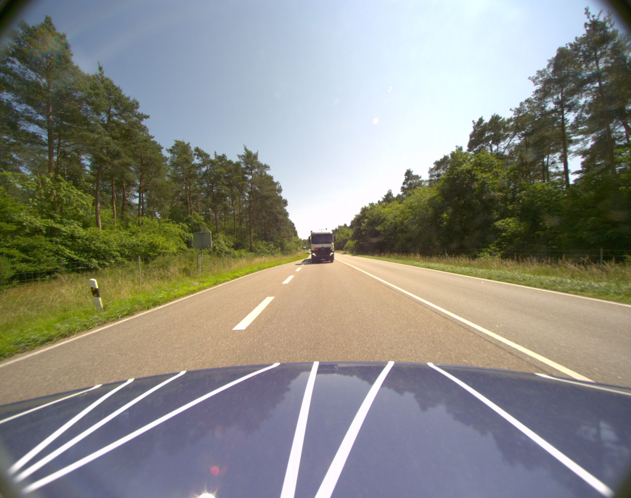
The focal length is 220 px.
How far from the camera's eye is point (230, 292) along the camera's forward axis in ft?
30.6

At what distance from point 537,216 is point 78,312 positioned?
91.8 feet

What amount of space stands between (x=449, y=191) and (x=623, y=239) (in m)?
16.0

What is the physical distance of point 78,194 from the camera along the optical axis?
17034mm

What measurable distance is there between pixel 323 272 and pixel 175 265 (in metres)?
9.52

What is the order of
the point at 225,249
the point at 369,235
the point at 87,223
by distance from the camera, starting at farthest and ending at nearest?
1. the point at 369,235
2. the point at 225,249
3. the point at 87,223

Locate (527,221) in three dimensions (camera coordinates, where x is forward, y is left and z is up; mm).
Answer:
(18789, -17886, 2519)

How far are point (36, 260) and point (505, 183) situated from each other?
38.3 metres

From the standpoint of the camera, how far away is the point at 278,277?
44.5 ft

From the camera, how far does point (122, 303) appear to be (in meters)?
7.42

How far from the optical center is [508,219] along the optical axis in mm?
19168

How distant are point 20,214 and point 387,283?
2139cm

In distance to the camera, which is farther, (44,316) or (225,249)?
(225,249)

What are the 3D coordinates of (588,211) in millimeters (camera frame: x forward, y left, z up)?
(13986, -17119, 2542)

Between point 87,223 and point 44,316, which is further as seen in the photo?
point 87,223

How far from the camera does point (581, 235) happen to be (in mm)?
12788

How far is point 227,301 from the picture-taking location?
7.69 metres

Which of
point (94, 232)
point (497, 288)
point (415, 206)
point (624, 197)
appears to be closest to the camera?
point (497, 288)

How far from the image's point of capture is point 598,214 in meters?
12.9

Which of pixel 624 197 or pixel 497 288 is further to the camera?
pixel 624 197

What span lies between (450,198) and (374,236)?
1743 centimetres

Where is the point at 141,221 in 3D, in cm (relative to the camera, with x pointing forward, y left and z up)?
(2351, 1855, 320)

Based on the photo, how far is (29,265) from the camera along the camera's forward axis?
13.3m
